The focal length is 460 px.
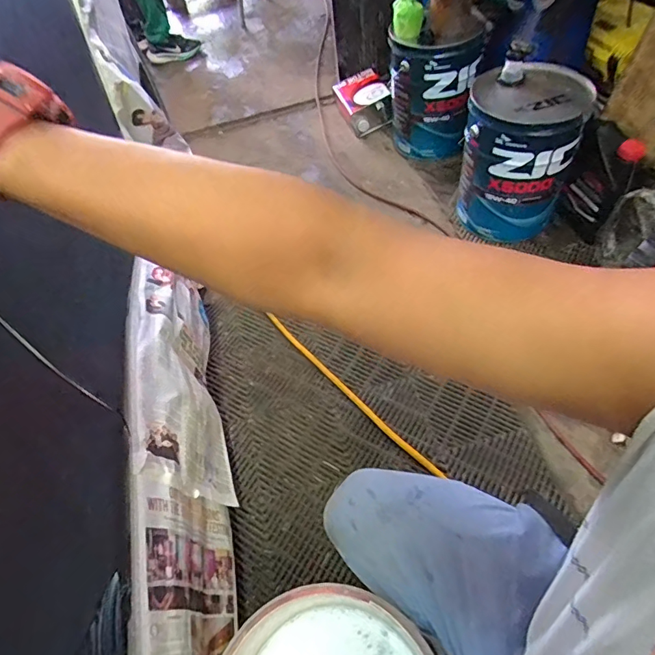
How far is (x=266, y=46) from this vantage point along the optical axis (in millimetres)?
2490

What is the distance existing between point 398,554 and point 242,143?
183.9 centimetres

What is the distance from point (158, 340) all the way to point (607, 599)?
2.492 feet

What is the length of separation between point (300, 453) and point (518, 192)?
2.840 feet

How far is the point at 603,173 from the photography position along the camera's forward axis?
1188 mm

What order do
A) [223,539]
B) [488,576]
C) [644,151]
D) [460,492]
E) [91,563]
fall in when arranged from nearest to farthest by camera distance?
[91,563] < [488,576] < [460,492] < [223,539] < [644,151]

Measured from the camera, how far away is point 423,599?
1.913 feet

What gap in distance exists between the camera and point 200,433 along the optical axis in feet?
2.90

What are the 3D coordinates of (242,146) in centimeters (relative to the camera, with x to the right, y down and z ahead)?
(-36.8, -78.5, 199.1)

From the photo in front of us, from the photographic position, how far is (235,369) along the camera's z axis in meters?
1.21

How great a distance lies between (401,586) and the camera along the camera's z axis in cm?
60.4

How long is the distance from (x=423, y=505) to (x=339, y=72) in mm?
1788

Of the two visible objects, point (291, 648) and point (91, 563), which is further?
point (291, 648)

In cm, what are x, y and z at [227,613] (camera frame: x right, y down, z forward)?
(-17.3, 49.4, 79.2)

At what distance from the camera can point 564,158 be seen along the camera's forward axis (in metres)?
1.15

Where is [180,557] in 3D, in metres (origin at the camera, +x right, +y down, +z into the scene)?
(-0.214, 0.337, 0.670)

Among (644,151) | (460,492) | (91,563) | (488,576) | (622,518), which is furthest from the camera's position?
(644,151)

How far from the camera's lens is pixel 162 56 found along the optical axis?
2.37 meters

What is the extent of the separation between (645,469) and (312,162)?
1.73 m

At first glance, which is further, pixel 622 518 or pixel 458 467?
pixel 458 467

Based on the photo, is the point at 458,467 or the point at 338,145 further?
the point at 338,145

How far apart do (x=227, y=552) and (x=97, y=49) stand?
1.03 metres

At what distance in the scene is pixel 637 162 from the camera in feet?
3.70
